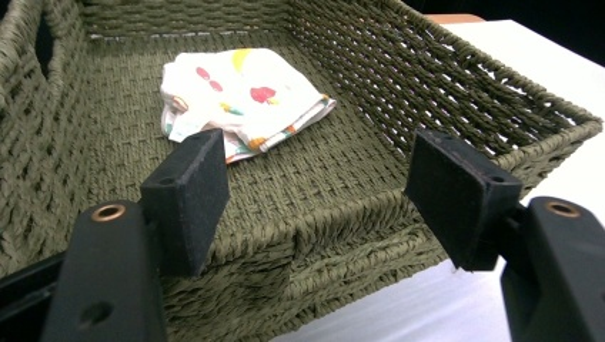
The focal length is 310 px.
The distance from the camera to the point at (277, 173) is 0.255 m.
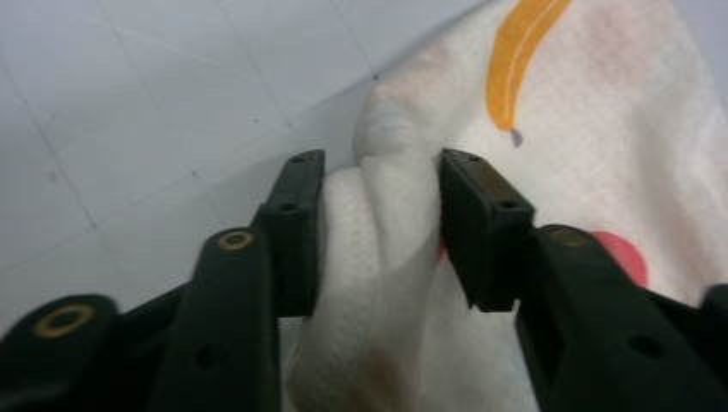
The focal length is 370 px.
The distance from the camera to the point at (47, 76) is 0.103 m.
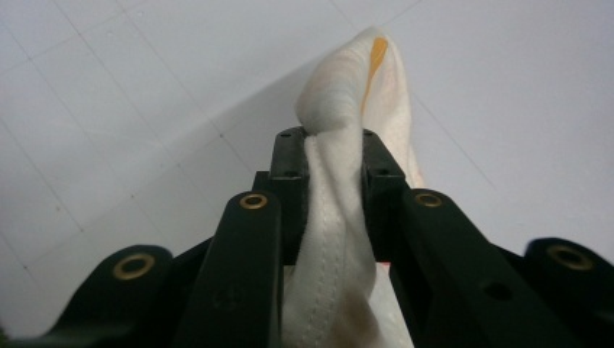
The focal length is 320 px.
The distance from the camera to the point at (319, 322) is 0.075 m.
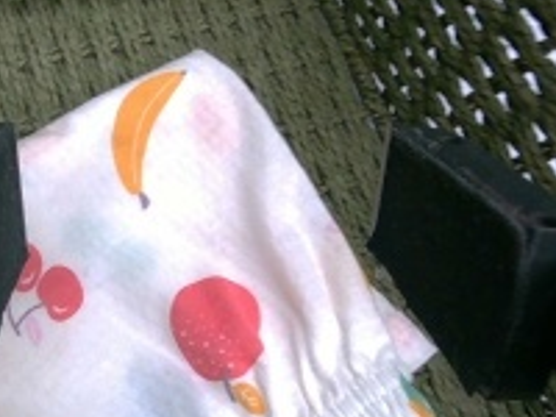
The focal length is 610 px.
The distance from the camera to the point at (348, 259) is 0.189 m.
